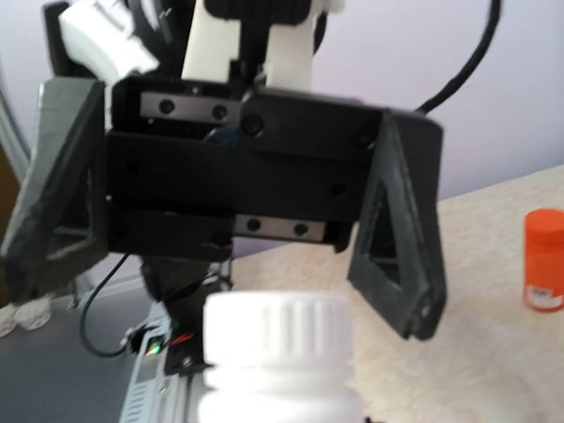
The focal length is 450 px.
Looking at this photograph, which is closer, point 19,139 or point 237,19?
point 237,19

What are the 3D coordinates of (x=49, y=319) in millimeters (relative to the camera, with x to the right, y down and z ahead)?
(-416, 197, 757)

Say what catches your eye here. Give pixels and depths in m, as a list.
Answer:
- orange vial (545,261): 0.432 m

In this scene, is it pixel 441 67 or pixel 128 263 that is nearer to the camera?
pixel 441 67

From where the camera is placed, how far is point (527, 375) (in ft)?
1.29

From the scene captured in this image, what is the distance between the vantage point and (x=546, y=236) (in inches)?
16.52

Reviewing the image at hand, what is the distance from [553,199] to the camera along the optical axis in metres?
0.67

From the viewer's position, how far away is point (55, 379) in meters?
0.58

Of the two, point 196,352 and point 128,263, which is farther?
point 128,263

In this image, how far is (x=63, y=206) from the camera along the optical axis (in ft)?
0.38

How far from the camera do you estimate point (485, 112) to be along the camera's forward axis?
2.543 feet

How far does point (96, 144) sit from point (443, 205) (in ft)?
2.32

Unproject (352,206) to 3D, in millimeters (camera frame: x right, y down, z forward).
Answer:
(29, -2, 174)

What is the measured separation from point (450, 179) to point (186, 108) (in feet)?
2.46

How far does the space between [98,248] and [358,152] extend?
0.10 meters

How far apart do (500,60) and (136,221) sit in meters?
0.78

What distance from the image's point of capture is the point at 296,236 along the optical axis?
0.621 feet

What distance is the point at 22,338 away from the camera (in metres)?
0.71
